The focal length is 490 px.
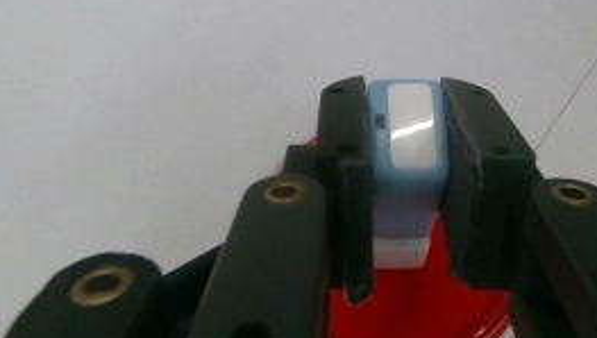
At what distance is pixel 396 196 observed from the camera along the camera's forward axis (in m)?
0.099

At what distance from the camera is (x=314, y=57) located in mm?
182

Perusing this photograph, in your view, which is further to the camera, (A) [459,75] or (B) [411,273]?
(A) [459,75]

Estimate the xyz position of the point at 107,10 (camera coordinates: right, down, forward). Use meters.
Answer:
(-0.072, -0.061, 0.200)

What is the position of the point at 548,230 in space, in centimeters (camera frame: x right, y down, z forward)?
(3.6, 0.9, 6.7)

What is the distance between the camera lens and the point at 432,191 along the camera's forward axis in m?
0.096

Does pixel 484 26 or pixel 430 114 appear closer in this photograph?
pixel 430 114

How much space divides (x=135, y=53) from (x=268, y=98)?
2.11 inches

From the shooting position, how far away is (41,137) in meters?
0.176

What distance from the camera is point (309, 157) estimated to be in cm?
9.6

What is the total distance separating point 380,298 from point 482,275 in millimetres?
46

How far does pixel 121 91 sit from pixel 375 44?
9.2 cm

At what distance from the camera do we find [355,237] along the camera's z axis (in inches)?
3.41

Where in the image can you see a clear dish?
[421,332]

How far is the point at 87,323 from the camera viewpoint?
0.059 meters

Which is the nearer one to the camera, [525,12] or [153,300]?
[153,300]

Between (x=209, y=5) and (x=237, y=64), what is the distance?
0.032m

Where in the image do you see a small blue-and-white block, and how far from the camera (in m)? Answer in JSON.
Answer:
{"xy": [405, 139], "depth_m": 0.098}

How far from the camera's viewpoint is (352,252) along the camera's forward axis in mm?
88
